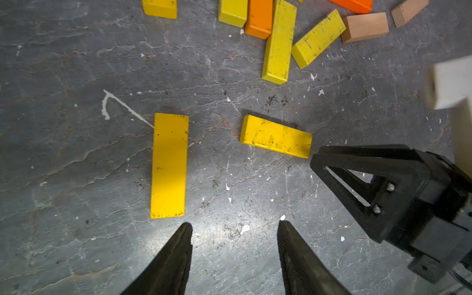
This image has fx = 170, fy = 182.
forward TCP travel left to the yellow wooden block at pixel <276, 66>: 0.146 m
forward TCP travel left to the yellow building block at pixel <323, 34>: 0.190 m
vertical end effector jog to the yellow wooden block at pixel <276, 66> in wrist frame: up by 0.073 m
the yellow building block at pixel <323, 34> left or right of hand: right
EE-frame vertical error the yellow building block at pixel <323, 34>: up by 0.108 m
